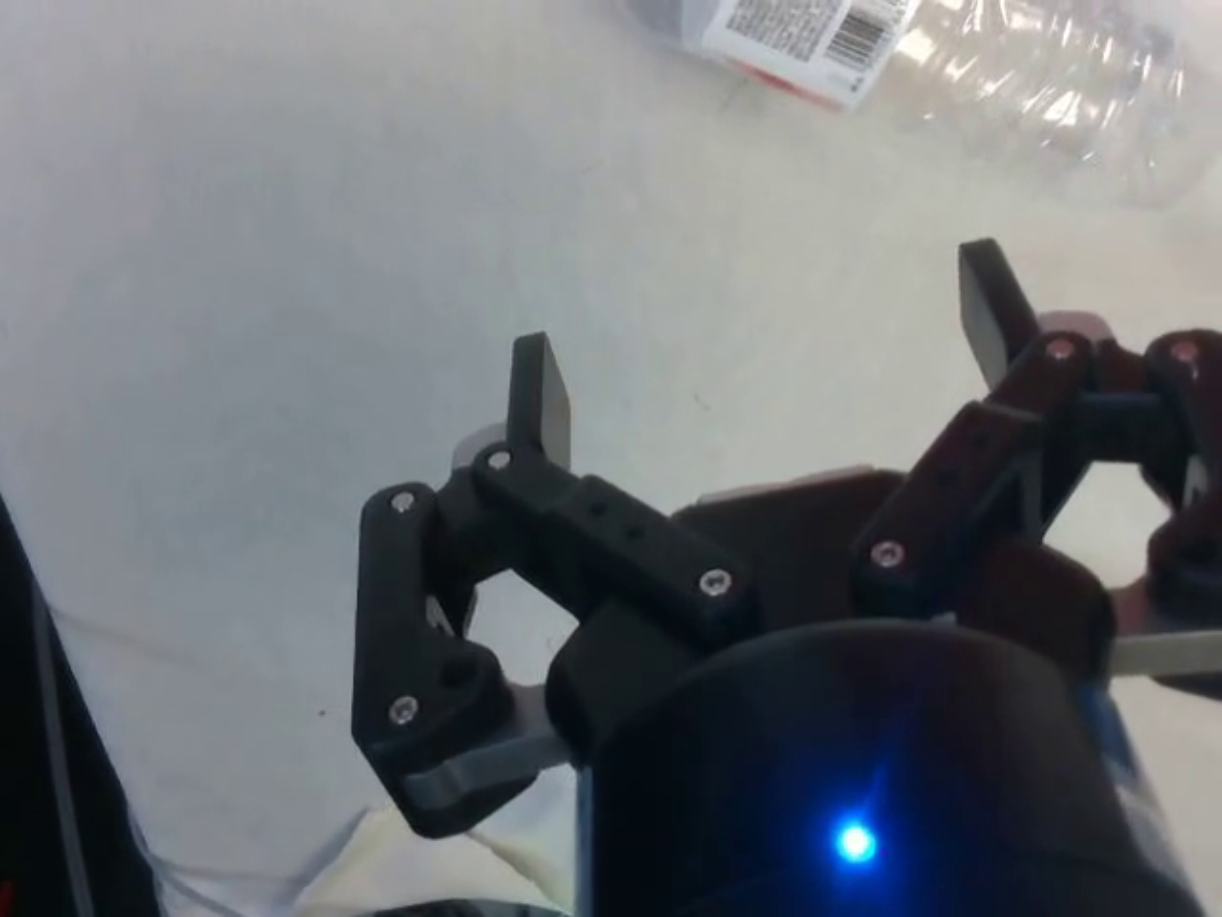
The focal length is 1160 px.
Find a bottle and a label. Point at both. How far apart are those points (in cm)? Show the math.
Bottle: pixel (1083, 96), depth ~ 38.6 cm
Label: pixel (825, 48), depth ~ 31.4 cm
Gap in the image plane ~ 9.8 cm
Depth gap = 38.6 - 31.4 = 7.2 cm
Distance = sqrt(gap in the image plane**2 + depth gap**2) = sqrt(9.8**2 + 7.2**2) = 12.2 cm
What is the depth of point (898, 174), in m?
0.406
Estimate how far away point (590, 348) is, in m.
0.454
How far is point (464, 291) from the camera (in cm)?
43.6
